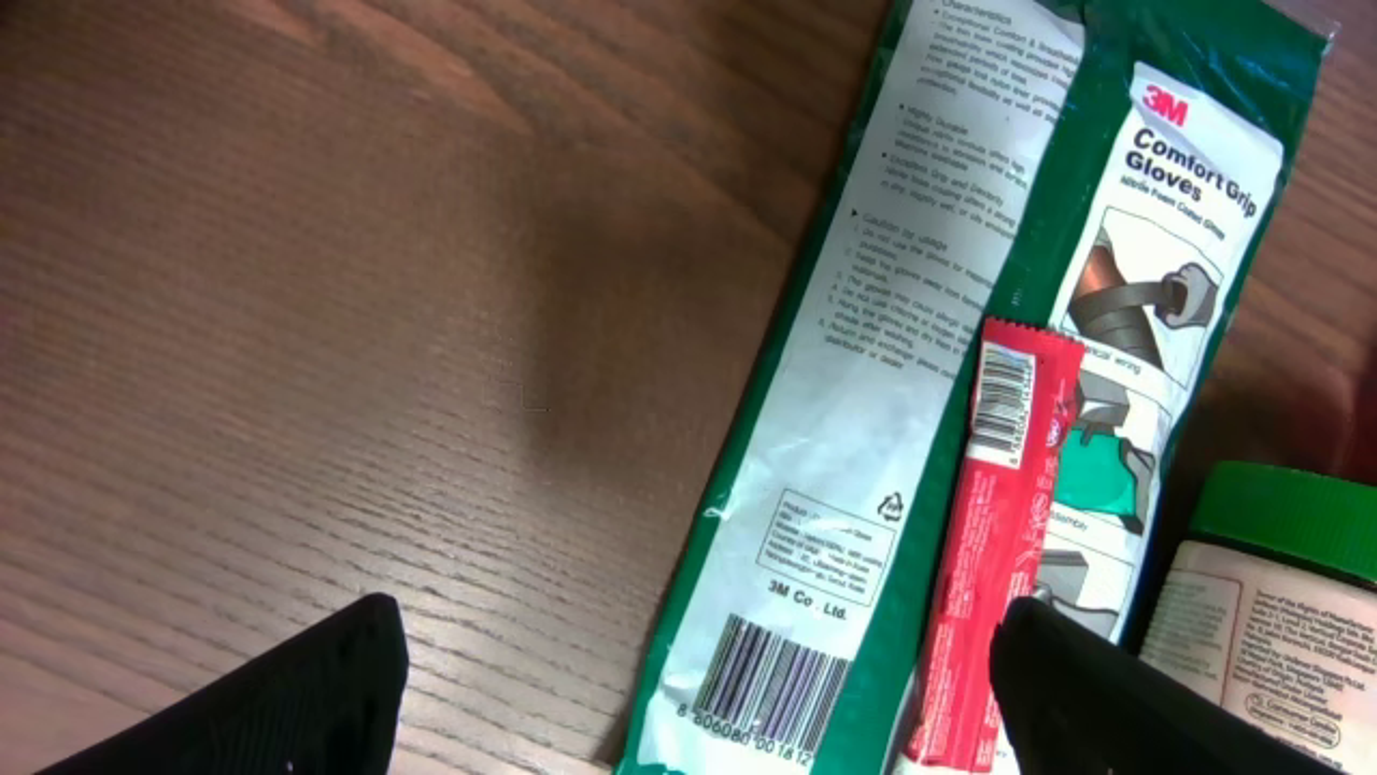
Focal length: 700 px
the black printed barcode seen at (771, 685) grip opening: 35 mm.
